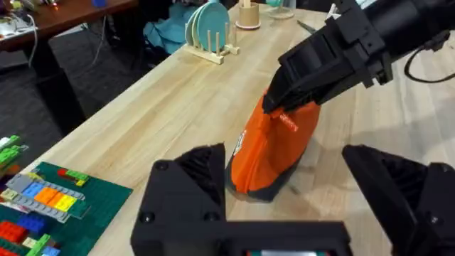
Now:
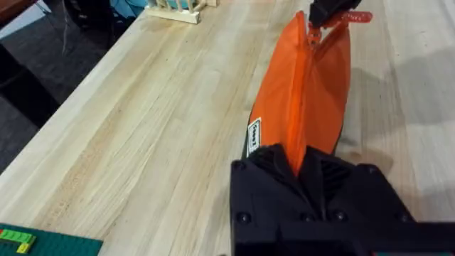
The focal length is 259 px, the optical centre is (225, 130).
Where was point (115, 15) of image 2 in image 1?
[146, 42]
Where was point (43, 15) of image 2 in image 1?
[81, 29]
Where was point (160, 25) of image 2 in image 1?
[192, 60]
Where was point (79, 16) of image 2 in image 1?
[113, 36]
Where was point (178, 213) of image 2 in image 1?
hidden
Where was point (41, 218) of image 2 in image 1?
[91, 169]
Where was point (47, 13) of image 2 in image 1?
[85, 28]
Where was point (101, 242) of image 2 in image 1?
[132, 189]
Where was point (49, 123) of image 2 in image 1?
[101, 111]
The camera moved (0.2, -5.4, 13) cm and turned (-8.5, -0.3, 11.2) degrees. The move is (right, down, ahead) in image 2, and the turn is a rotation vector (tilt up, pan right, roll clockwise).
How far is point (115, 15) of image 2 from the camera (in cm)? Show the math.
In image 1: (146, 42)
Lens distortion: small
With the camera's turn undone = (146, 42) rotated by (8.5, 0.3, -11.2) degrees = (122, 15)
Shift in x = 122 - 115 = 7 px, too small to triangulate
Depth ≈ 195.9 cm
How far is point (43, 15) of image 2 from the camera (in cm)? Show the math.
In image 1: (81, 29)
Lens distortion: small
With the camera's turn undone = (81, 29) rotated by (8.5, 0.3, -11.2) degrees = (52, 15)
Shift in x = 52 - 43 = 9 px, too small to triangulate
Depth ≈ 269.4 cm
